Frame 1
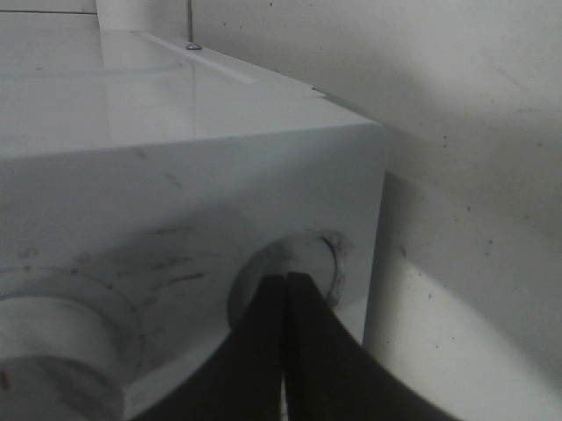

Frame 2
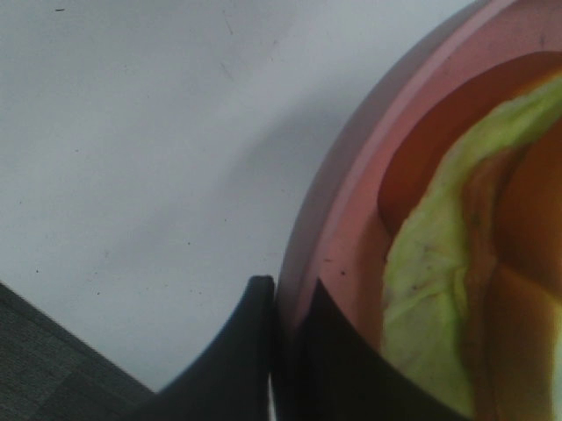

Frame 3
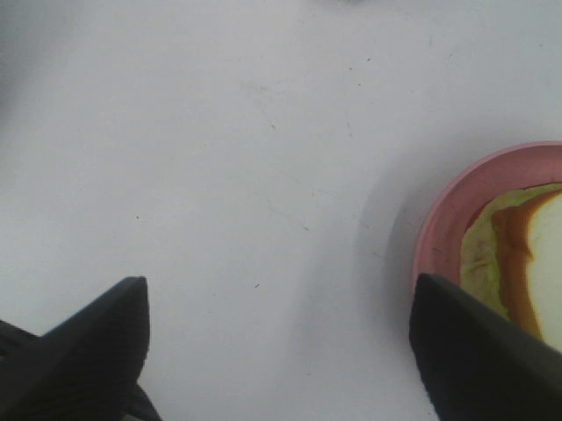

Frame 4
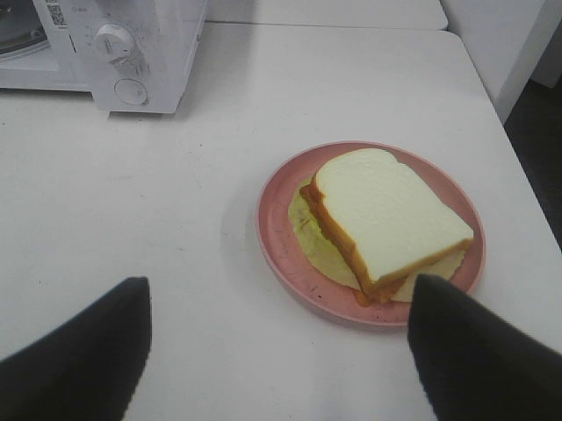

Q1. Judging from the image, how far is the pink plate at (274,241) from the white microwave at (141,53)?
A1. 23.9 centimetres

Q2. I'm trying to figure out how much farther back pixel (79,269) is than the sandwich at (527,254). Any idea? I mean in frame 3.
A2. 4.3 centimetres

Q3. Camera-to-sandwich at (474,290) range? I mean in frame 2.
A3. 12.0 centimetres

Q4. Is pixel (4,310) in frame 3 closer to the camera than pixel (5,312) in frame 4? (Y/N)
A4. Y

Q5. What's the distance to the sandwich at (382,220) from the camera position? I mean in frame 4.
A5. 37.8 centimetres

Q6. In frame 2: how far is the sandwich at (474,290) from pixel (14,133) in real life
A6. 21.3 centimetres

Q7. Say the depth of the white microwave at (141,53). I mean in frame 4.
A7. 45.6 centimetres

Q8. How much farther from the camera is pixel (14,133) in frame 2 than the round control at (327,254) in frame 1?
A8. 9.6 centimetres

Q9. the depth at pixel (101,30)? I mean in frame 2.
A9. 22.8 centimetres

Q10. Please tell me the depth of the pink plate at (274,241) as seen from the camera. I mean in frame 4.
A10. 41.0 centimetres

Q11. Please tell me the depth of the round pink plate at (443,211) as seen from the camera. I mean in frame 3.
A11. 31.1 centimetres

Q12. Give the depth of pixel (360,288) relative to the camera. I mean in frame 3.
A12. 31.5 centimetres

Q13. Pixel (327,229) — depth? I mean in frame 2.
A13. 9.0 centimetres

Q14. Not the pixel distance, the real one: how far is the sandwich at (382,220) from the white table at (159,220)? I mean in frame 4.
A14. 21.4 centimetres

